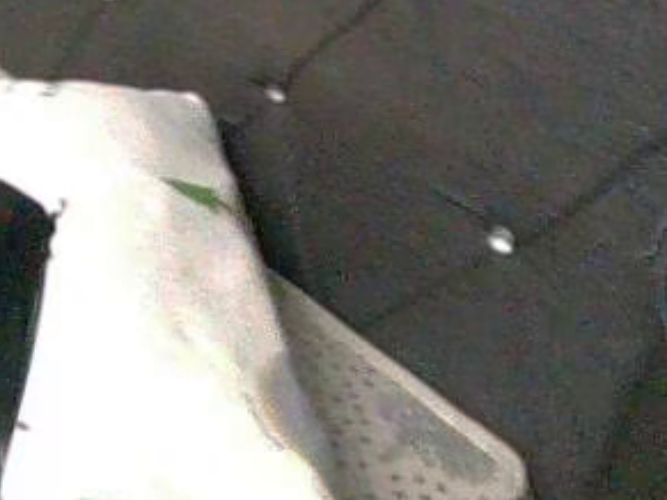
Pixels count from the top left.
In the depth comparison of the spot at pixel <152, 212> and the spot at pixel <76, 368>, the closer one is the spot at pixel <76, 368>.
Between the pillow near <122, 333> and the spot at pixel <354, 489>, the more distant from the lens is the spot at pixel <354, 489>.
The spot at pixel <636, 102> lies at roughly 575 mm from the camera.
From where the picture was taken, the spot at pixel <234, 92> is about 835 mm away.
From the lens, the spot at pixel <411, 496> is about 649 mm away.
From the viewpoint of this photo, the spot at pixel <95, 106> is 735 mm away.
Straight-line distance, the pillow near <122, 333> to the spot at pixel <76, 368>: 36 mm.
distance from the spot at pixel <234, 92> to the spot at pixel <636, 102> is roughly 382 mm
